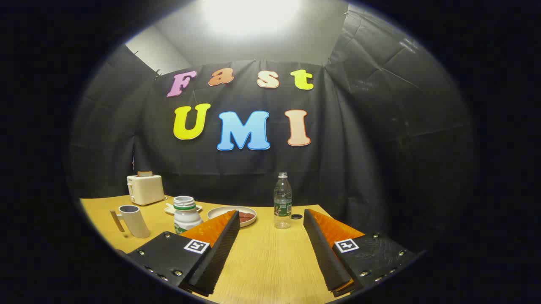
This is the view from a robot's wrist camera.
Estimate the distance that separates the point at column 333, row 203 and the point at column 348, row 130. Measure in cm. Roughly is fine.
60 centimeters.
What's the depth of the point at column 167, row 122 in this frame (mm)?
980 millimeters.
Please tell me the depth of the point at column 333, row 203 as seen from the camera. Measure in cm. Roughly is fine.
87 centimeters.
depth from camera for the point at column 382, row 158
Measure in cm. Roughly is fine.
63 centimeters.
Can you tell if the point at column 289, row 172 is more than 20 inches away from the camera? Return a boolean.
True
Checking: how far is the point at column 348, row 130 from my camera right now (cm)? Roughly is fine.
88 centimeters.
